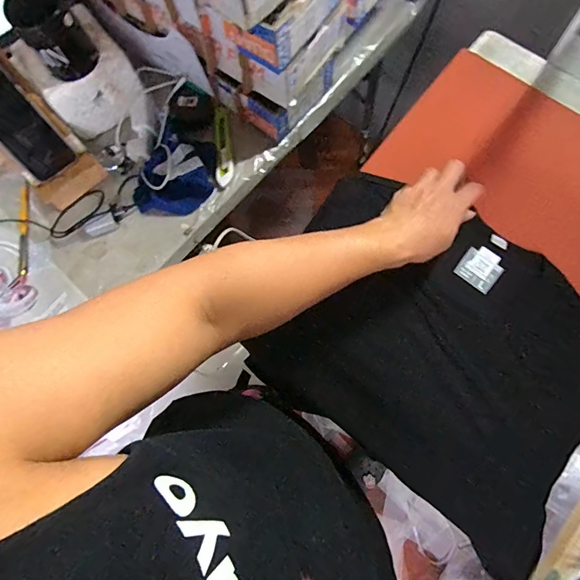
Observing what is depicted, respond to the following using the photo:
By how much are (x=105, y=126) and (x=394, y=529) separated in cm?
133.1

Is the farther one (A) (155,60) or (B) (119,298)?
(A) (155,60)

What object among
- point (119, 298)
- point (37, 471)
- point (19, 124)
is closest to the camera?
point (37, 471)

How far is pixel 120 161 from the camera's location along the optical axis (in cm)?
72.2

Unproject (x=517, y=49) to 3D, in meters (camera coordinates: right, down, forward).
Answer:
(0.346, -0.365, 0.595)

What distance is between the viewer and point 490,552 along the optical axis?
52.3cm

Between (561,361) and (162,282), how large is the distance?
48.0 centimetres

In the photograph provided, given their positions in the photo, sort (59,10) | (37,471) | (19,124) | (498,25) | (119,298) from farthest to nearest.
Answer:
(498,25) → (19,124) → (59,10) → (119,298) → (37,471)

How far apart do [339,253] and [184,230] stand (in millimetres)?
390

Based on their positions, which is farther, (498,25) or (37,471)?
(498,25)

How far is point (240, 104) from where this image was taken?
68.4 cm

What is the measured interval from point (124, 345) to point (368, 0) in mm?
679

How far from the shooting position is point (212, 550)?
0.196 m

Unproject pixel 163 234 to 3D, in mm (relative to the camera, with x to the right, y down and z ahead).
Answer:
(-213, -95, 693)

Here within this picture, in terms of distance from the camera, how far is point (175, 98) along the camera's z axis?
0.714 meters

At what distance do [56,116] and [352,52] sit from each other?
0.528 meters

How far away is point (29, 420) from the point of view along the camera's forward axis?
190 millimetres

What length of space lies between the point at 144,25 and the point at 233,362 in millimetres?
651

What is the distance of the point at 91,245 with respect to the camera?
0.693 metres

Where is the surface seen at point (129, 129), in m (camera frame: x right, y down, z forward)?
(-0.279, -0.280, 0.715)

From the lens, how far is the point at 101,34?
689mm

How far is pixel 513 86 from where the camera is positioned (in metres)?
0.559
